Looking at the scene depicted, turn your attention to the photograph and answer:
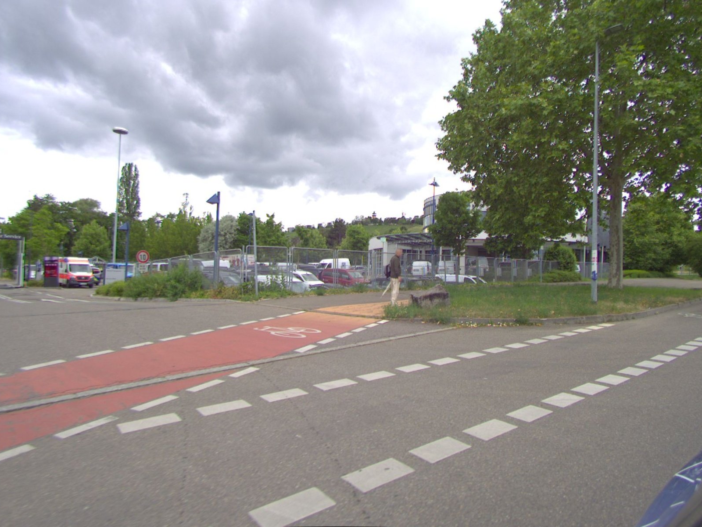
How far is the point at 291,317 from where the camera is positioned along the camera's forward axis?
10.3 meters

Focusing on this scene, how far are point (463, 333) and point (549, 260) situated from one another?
31854mm

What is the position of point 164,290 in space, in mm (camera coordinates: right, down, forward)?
(-7648, 1070, 17652)

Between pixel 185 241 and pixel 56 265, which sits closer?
pixel 56 265

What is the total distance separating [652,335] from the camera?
29.7 ft

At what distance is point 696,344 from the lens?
806 cm

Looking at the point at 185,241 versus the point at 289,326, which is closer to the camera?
the point at 289,326

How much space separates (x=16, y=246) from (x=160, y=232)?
37.3 meters

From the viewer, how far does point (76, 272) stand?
1489 inches

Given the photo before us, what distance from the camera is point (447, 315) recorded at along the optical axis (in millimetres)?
10564

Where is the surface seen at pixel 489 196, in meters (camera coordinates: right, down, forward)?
(5.93, -2.78, 18.85)

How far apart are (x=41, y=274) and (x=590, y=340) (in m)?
45.1

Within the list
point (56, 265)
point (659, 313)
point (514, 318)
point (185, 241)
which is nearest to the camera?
point (514, 318)

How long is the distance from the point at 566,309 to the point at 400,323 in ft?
15.1

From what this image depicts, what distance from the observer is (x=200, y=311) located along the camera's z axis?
11045 millimetres

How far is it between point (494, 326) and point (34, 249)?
40.1m

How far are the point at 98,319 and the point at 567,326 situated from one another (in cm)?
1057

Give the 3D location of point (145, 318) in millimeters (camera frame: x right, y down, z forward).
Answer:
(-4617, 1180, 9639)

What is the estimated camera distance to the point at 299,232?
56.0 m

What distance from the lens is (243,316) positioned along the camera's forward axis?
1024 cm

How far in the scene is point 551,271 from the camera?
34.7m

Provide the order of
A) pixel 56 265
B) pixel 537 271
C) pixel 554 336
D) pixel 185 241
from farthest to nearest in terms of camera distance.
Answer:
pixel 185 241 → pixel 56 265 → pixel 537 271 → pixel 554 336

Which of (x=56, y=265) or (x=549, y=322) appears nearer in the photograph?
(x=549, y=322)
